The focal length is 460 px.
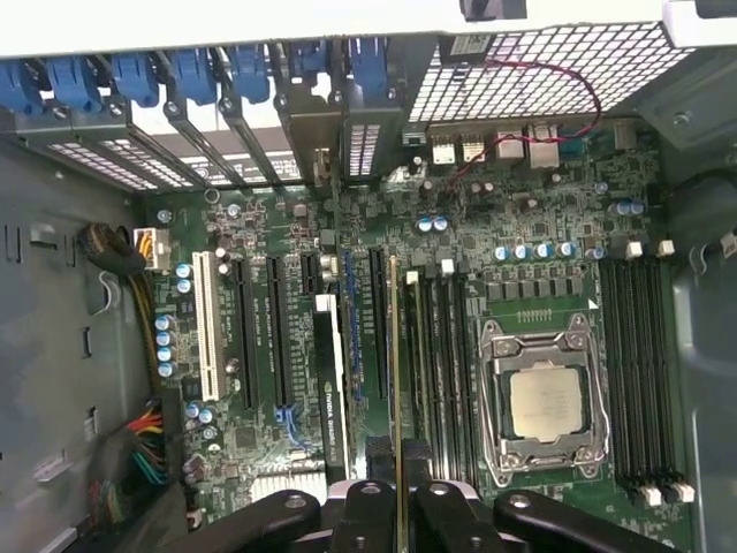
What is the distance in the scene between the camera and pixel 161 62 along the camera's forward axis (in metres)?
0.161

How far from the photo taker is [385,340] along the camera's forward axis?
275mm

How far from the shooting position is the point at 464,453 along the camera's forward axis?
0.279 m

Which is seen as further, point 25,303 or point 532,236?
point 532,236

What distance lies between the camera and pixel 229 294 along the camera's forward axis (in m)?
0.275

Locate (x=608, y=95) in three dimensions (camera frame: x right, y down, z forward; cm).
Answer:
(12.1, -9.4, 22.6)

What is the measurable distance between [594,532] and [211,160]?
0.685ft

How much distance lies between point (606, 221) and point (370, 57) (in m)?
0.202

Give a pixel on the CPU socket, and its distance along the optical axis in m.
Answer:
(547, 403), 0.276 m

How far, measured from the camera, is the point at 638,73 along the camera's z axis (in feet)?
0.665

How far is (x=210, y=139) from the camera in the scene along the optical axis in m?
0.195

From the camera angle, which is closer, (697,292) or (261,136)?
(261,136)

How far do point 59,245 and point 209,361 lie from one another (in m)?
0.098

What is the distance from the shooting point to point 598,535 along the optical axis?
0.095m

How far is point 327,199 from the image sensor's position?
27.8 centimetres

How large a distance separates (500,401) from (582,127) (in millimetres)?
171

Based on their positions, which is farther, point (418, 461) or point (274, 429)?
point (274, 429)

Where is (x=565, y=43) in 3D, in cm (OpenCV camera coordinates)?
(7.6, -9.1, 17.1)
